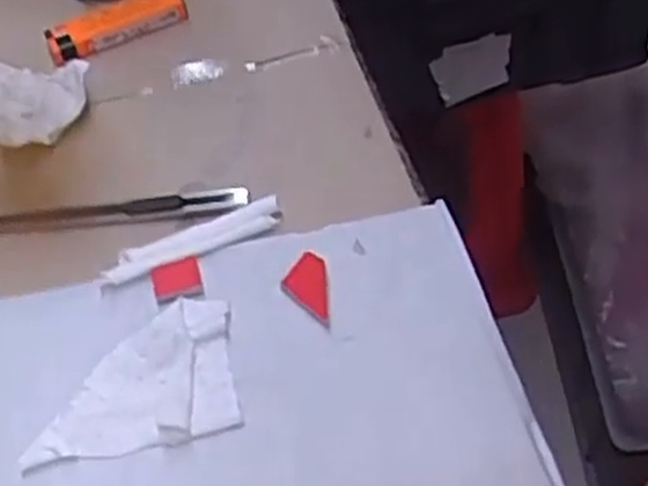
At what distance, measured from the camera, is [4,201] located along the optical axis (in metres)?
0.459

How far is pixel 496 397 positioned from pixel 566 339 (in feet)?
2.638

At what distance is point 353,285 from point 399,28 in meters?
0.324

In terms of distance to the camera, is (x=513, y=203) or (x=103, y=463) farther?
(x=513, y=203)

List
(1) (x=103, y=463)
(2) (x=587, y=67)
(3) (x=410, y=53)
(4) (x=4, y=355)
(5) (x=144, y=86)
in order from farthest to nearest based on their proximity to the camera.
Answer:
(2) (x=587, y=67) → (3) (x=410, y=53) → (5) (x=144, y=86) → (4) (x=4, y=355) → (1) (x=103, y=463)

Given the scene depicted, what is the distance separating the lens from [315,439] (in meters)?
0.376

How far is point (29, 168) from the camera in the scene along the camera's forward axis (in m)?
0.469

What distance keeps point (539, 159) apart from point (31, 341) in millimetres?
835

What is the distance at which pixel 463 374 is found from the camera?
38.4 centimetres

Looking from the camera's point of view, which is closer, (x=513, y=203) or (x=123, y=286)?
(x=123, y=286)

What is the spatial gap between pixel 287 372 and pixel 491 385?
0.087 m

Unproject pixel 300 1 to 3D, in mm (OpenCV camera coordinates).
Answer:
(-14, -146, 555)

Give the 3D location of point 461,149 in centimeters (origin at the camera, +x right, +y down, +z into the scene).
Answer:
(16.4, -11.1, 108.9)

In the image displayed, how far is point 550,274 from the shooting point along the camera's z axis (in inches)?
45.09

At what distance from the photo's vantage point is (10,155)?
0.468 metres

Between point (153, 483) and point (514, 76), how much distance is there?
53.1 centimetres

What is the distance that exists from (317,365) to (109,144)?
0.181 m

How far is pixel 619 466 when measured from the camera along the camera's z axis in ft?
3.494

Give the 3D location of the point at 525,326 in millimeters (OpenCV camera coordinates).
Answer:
(258, 107, 1160)

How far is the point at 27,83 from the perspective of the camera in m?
0.496

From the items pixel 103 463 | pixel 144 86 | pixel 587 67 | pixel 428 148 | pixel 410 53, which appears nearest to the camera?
pixel 103 463

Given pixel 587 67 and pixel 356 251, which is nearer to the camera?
pixel 356 251

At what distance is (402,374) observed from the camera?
0.389 meters
